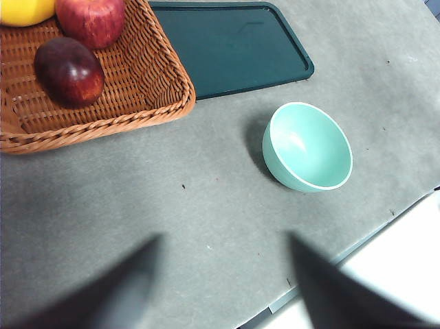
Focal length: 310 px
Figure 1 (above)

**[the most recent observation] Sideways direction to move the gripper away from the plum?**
Right.

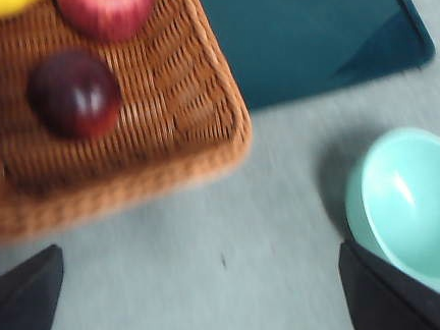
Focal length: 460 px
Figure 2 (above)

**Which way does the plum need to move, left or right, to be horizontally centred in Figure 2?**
Right.

